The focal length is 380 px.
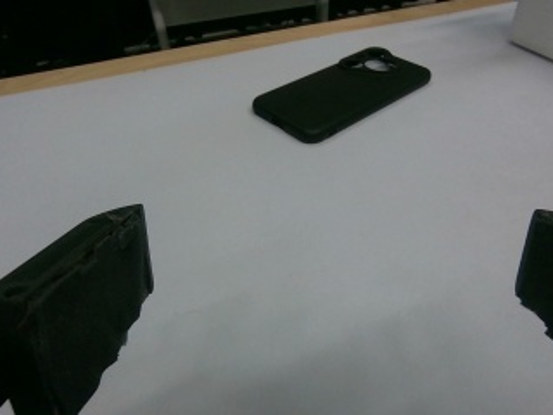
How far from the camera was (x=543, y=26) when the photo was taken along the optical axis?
366mm

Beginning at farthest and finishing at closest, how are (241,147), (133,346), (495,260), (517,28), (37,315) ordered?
(517,28) → (241,147) → (495,260) → (133,346) → (37,315)

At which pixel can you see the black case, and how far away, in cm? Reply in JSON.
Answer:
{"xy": [344, 94], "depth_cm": 31.6}

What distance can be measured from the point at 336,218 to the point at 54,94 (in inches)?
11.60

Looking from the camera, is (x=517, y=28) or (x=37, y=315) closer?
(x=37, y=315)

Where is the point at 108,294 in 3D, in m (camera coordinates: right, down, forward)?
(-0.032, 0.017, 0.073)

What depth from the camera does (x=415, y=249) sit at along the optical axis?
20.4 centimetres

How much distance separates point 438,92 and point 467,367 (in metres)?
0.257

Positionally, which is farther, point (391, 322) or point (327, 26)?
point (327, 26)

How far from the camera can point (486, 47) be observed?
0.403 m

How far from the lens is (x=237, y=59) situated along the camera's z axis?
401 millimetres

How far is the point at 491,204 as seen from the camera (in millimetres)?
227

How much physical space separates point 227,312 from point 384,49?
1.030 ft

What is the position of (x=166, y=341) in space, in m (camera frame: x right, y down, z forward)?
(-0.050, 0.061, 0.174)

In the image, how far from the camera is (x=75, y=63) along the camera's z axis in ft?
5.574

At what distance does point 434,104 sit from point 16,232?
0.320 meters

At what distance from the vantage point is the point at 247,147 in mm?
281

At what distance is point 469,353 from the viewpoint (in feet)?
0.527
